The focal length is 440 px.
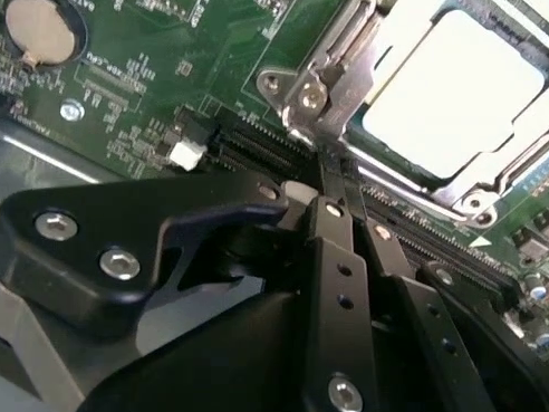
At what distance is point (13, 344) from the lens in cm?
7.4

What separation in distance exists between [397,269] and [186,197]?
5.4 centimetres

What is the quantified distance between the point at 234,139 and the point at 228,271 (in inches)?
2.19

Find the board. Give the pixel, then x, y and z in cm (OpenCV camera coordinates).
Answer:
(145, 105), at (-4.3, -3.4, 15.1)

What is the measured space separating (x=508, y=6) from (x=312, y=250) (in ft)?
0.28

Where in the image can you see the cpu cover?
[384, 38]

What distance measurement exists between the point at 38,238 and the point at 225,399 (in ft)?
0.12

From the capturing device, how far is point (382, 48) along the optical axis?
0.12 m

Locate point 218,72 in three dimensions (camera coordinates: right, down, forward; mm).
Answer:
(-18, -42, 141)

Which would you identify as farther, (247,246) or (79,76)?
(79,76)

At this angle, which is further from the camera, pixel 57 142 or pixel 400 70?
pixel 57 142

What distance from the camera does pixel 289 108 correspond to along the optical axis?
14.0 cm

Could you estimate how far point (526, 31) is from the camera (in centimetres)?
11.9

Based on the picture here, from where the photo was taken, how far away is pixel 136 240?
0.08 meters

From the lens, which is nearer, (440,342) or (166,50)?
(440,342)

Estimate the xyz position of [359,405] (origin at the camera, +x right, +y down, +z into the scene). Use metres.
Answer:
(0.012, 0.028, 0.062)

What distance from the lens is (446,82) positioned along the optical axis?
126 mm

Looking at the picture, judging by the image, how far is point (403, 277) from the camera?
0.10 m

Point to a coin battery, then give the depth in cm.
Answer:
(41, 28), 13.2 cm

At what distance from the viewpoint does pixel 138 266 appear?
74 mm
